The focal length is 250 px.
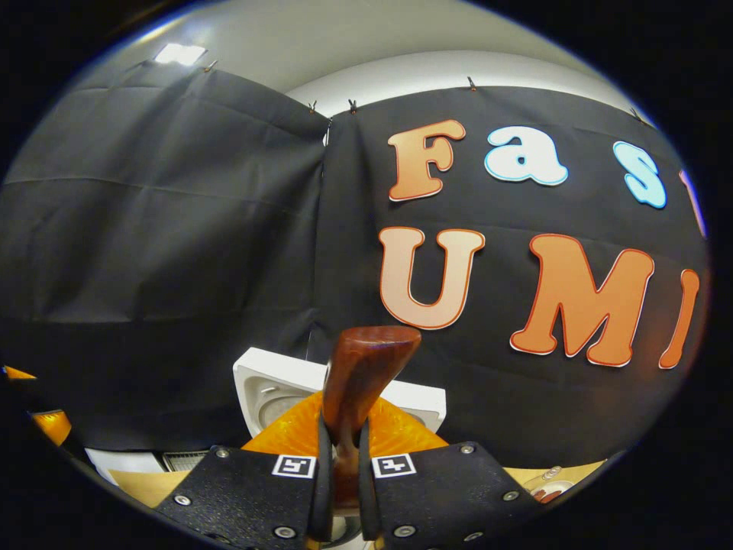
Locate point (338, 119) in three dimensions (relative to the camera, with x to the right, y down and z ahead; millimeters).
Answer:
(-103, -805, 903)

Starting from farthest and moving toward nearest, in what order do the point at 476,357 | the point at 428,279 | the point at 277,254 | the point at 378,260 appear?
the point at 277,254 → the point at 378,260 → the point at 428,279 → the point at 476,357

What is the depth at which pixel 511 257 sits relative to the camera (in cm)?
52.6

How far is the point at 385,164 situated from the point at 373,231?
0.274 meters

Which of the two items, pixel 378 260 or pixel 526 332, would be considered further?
pixel 378 260

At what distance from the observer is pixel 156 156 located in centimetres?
48.0

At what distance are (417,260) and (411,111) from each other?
0.624 metres

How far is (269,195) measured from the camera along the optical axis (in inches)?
36.58

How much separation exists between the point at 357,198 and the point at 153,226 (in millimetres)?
712

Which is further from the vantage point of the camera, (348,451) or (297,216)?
(297,216)

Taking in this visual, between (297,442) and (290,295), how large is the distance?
100.7cm

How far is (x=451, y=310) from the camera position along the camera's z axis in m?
0.618

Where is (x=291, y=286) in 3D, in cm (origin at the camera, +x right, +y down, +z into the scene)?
(-32.7, 5.8, 103.4)

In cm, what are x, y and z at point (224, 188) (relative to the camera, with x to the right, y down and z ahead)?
(-53.4, -38.4, 76.9)

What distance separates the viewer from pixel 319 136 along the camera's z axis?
101.9cm

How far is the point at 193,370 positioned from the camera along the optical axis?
67.5 centimetres

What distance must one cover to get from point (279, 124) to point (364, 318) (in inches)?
43.06

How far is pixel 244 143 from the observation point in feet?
2.718

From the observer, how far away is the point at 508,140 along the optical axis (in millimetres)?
509

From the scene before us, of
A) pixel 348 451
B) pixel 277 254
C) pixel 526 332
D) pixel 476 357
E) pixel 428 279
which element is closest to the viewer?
pixel 348 451

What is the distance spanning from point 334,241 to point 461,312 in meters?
0.550

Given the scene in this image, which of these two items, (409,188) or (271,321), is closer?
(409,188)

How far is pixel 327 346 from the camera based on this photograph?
3.083 ft
